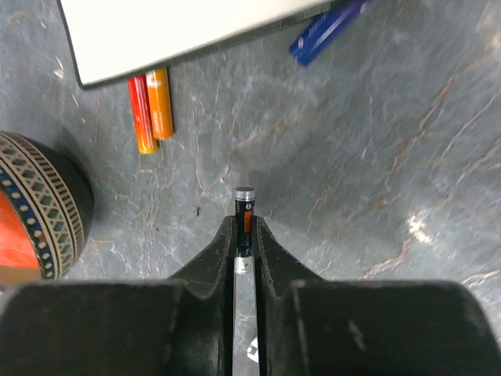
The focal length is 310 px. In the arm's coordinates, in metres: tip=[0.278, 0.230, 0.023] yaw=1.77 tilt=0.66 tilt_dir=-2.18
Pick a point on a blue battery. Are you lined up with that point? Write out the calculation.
Blue battery: pixel (327, 25)
Spot straight below the gripper: (244, 225)
Error right in the image ≈ 0.032 m
Error up in the image ≈ 0.085 m
Image right, in the arm's axes = (cos(yaw), sin(yaw)) = (cos(1.77), sin(1.77)) = (-0.198, 0.980)
Image up, in the arm's axes = (-sin(yaw), cos(yaw)) = (-0.980, -0.198)
Move = error right × image right + error up × image up = 0.032 × (-0.198, 0.980) + 0.085 × (-0.980, -0.198) = (-0.090, 0.015) m
Target = tip + move = (0.278, 0.230) + (-0.090, 0.015) = (0.188, 0.245) m
Distance to move = √((-0.090)² + 0.015²) = 0.091 m
Lined up (within 0.02 m)? 0.091 ≥ 0.02, so no
